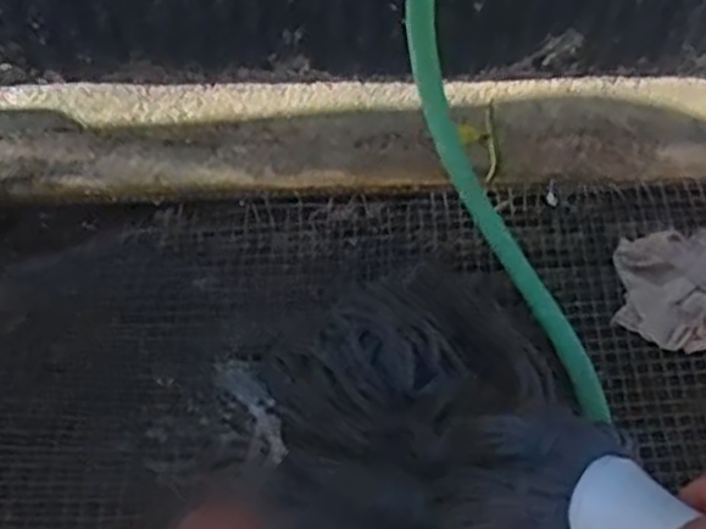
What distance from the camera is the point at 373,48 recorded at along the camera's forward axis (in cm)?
83.2

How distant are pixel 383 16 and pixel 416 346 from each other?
31.5 cm

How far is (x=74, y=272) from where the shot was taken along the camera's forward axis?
0.75 meters

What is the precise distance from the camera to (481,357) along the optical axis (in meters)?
0.66

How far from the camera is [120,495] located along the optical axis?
0.63 meters

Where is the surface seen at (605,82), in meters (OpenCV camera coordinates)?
(0.243, -0.176, 0.866)

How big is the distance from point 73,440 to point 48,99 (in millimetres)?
345

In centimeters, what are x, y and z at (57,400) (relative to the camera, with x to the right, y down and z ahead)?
(-21.1, 9.7, 65.9)

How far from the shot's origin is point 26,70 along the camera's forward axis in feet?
2.72

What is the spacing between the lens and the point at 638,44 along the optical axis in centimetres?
84.3

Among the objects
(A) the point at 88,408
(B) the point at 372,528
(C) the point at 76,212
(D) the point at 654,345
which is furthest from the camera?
(C) the point at 76,212

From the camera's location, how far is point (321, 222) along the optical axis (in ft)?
2.65

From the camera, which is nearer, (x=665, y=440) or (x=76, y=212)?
(x=665, y=440)

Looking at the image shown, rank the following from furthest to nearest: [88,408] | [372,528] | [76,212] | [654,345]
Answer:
[76,212] → [654,345] → [88,408] → [372,528]

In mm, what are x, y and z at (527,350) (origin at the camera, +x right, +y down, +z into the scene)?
(134, 66, 695)

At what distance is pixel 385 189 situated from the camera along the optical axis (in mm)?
830

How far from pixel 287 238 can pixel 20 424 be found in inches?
10.54

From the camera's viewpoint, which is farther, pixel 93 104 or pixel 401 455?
pixel 93 104

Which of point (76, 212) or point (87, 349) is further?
point (76, 212)

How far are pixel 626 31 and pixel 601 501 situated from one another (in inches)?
19.35

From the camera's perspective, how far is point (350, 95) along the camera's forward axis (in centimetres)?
85.2

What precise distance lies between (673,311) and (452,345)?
8.04 inches

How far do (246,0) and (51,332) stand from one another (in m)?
0.32
